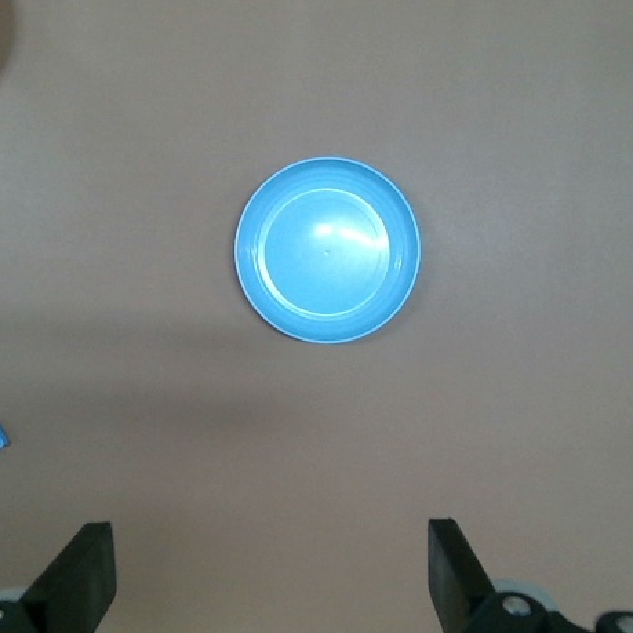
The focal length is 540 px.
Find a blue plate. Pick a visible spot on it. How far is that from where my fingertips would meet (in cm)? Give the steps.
Where the fingertips would meet: at (272, 527), depth ~ 16.4 cm
Blue plate: at (327, 244), depth ~ 58.8 cm
Forward = object depth - fingertip depth = 58.8 - 16.4 = 42.4 cm
Right of the fingertips ~ 3.2 cm
Down from the fingertips ~ -15.7 cm
Straight-line distance = sqrt(forward**2 + right**2 + down**2) = sqrt(42.4**2 + 3.2**2 + (-15.7)**2) = 45.3 cm
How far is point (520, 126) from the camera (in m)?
0.574
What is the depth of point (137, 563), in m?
0.643
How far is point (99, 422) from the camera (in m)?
0.623
